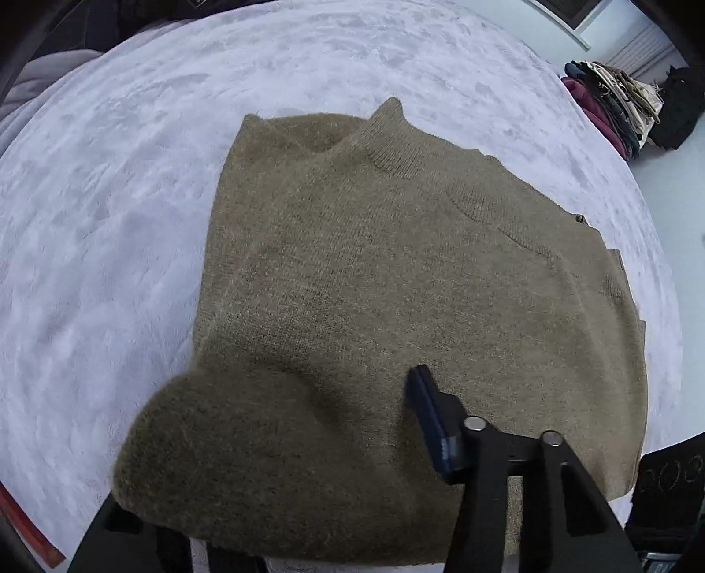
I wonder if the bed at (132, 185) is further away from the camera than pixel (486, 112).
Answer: No
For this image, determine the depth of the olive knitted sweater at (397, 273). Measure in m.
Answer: 0.131 meters
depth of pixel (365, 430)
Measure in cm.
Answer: 10.6 centimeters
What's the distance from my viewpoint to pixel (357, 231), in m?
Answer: 0.131 meters
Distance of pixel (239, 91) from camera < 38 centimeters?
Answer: Yes
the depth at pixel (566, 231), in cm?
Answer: 19.0 centimeters
